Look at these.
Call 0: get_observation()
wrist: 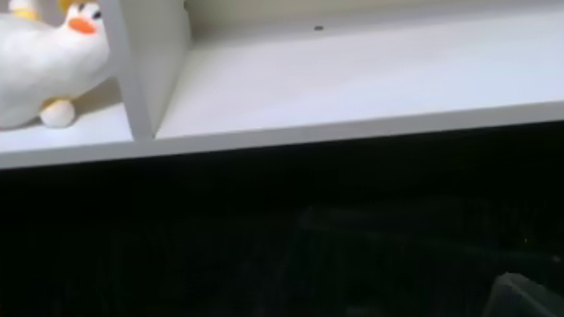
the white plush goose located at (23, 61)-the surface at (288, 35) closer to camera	white plush goose located at (23, 61)
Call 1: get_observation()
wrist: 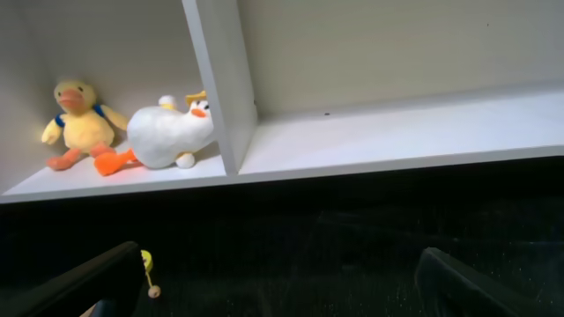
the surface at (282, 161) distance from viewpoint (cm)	33
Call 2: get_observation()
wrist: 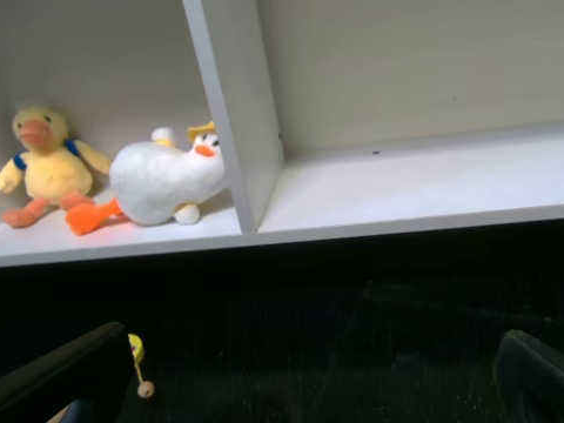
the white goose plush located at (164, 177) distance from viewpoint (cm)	34
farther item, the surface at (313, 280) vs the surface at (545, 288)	surface at (313, 280)
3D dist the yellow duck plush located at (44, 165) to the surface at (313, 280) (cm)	32
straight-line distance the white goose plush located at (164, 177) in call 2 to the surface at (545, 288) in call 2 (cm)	35
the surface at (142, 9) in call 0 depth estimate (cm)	31
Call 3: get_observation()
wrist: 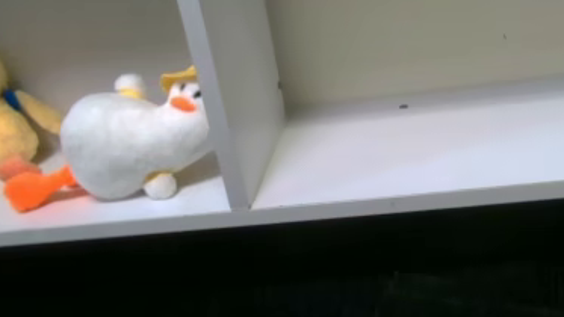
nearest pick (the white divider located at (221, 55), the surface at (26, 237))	white divider located at (221, 55)
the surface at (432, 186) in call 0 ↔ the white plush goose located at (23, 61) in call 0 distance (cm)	29
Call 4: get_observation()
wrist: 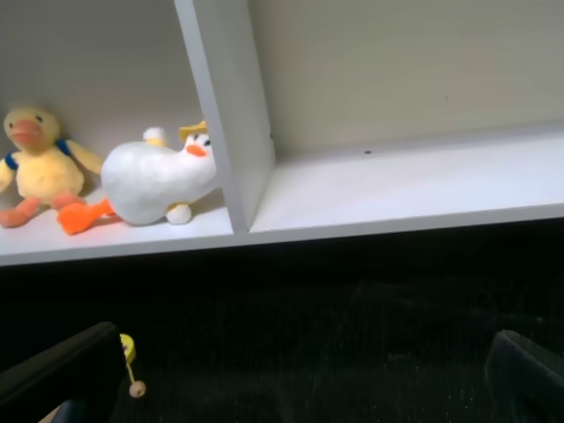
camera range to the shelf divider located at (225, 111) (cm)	30
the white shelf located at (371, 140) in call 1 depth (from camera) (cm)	34
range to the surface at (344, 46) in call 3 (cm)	44
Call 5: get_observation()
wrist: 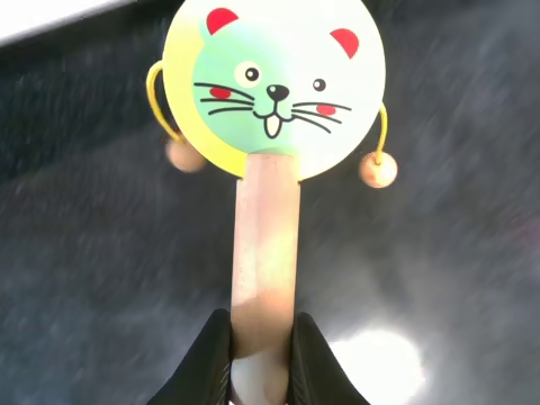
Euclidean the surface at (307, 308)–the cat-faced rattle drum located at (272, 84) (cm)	18
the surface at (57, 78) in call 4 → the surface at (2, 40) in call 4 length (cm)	7
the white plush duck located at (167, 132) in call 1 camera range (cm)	33
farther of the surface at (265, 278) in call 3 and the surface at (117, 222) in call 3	surface at (265, 278) in call 3
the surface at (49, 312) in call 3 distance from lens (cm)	42
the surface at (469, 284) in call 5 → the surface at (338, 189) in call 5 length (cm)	10
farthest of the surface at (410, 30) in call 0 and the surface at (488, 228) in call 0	surface at (410, 30) in call 0
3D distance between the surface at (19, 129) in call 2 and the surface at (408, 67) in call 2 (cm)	42
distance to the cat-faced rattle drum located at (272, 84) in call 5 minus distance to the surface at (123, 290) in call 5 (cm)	-15
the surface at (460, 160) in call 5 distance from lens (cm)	25
